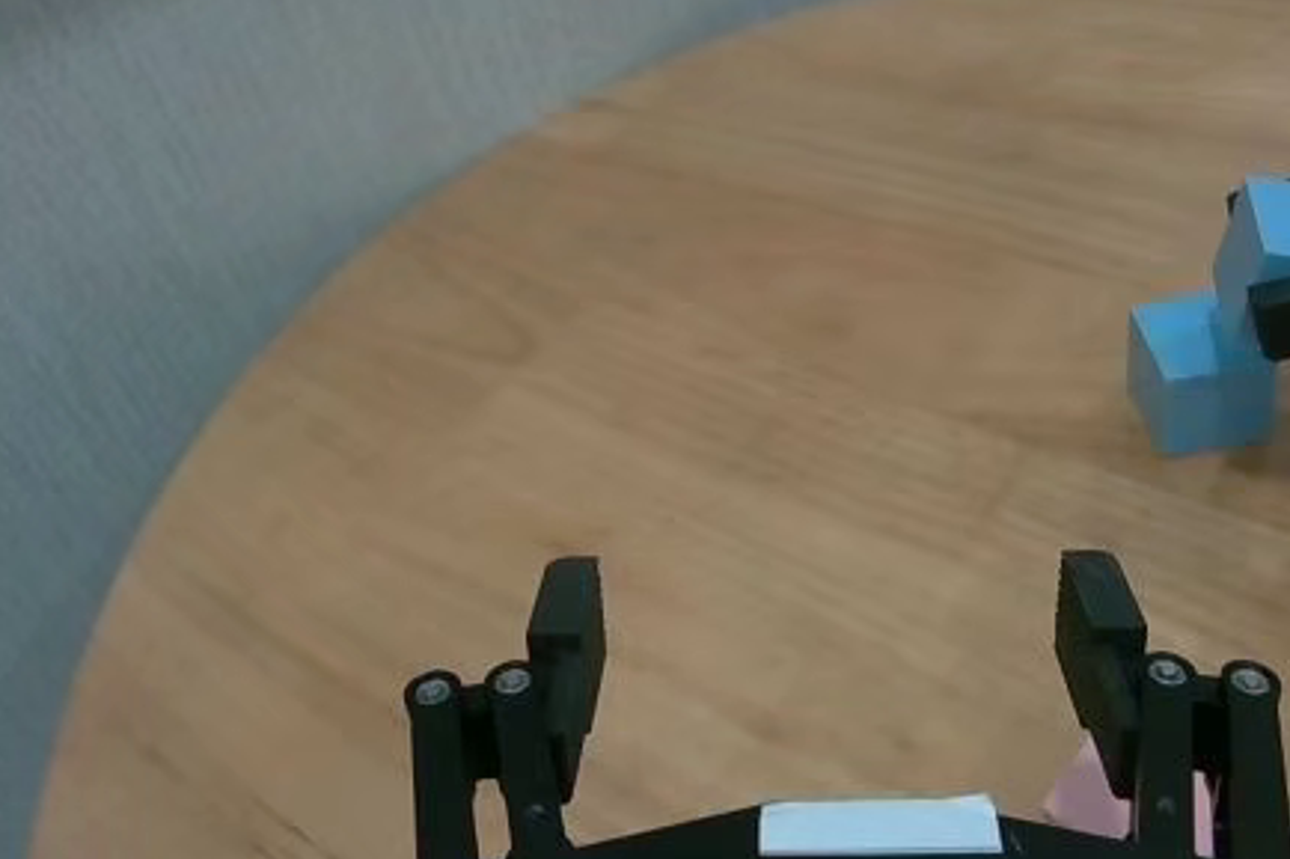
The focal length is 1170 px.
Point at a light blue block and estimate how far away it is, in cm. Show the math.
Location: (1202, 390)
Endpoints: (1185, 299), (1216, 447)
Size in the image = sqrt((1216 - 1185)**2 + (447 - 299)**2) = 151 px
Real size ~ 4.1 cm
Depth = focal length * real size / size in the image = 1170 * 4.1 / 151 = 31.8 cm
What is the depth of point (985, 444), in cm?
33.5
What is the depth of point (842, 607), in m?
0.301
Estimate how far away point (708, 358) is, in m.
0.384
